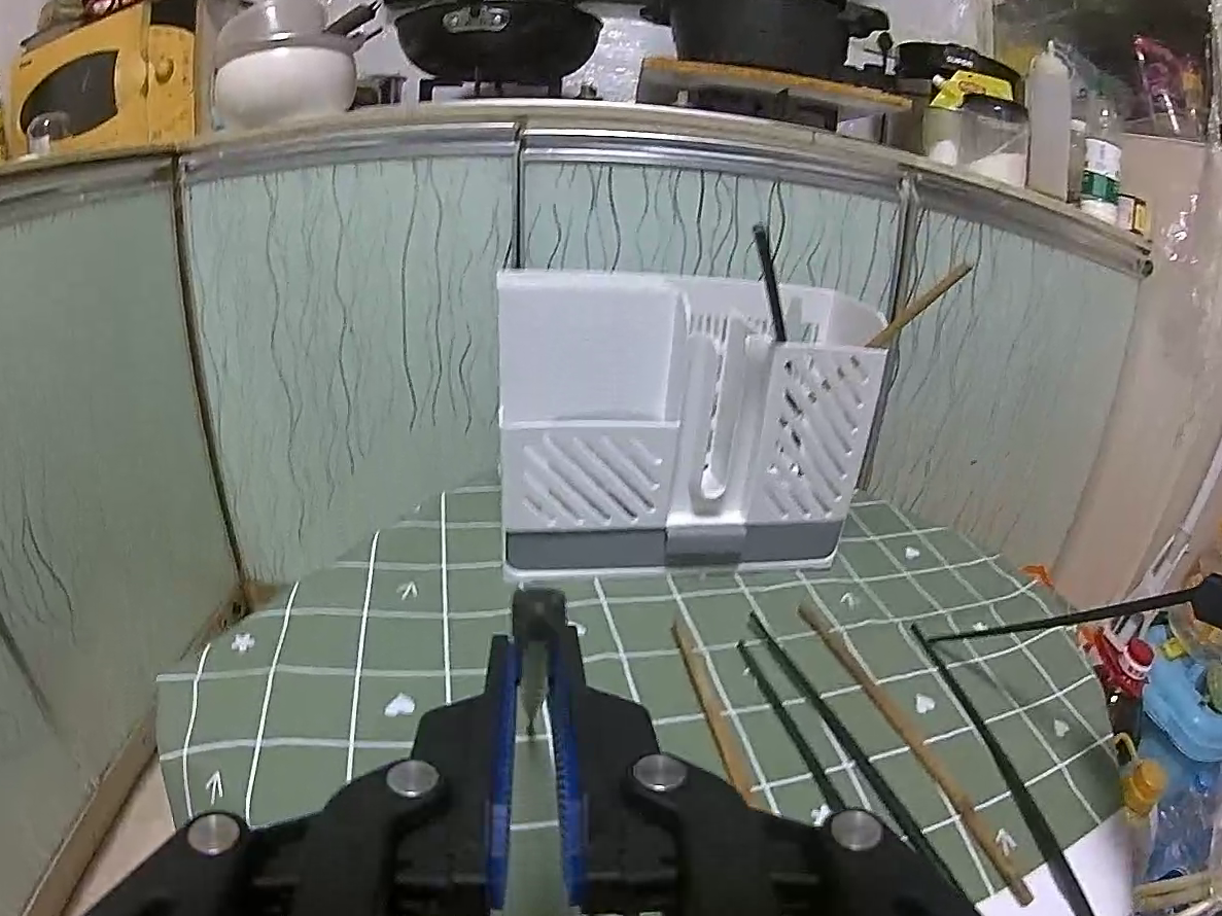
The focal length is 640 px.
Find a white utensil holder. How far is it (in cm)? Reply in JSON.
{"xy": [662, 436], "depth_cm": 36.2}
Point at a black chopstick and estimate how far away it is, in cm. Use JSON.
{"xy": [1022, 799], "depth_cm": 23.6}
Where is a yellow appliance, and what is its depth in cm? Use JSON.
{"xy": [130, 78], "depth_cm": 71.1}
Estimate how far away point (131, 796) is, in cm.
67.4
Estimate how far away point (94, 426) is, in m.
0.601
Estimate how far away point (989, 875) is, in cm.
20.5
